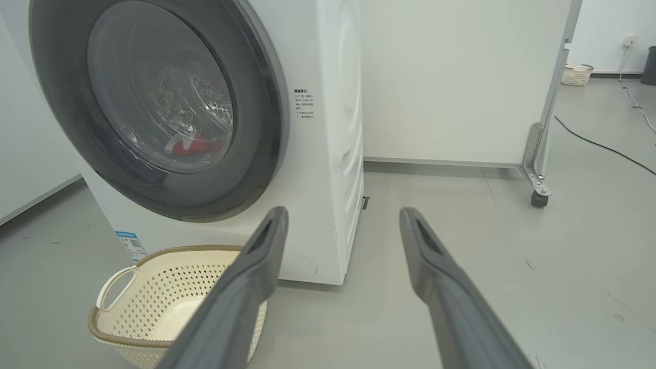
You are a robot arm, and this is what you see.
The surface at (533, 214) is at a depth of 861 mm.
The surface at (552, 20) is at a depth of 772 mm.
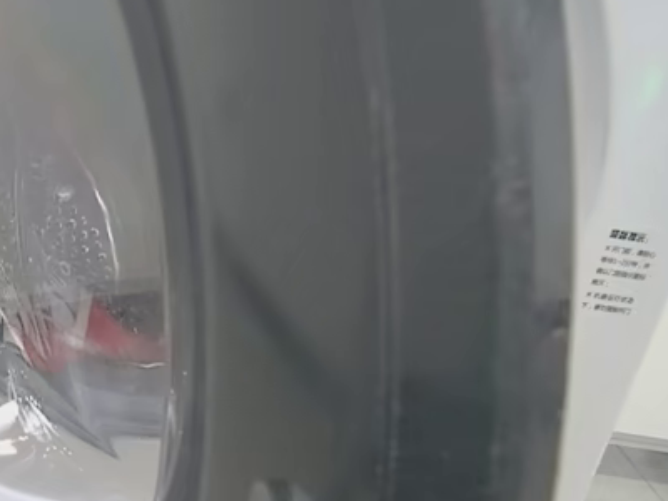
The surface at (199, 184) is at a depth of 117 mm.
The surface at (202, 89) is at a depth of 115 mm.
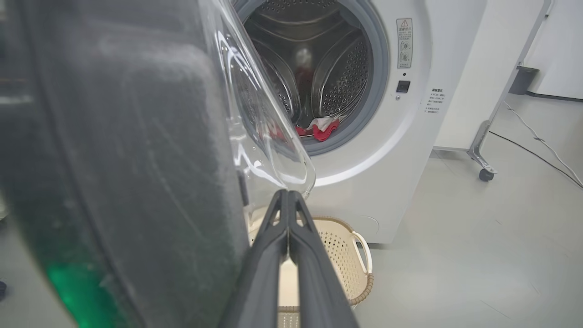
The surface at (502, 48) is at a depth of 810 mm.
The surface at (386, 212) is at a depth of 579 mm.
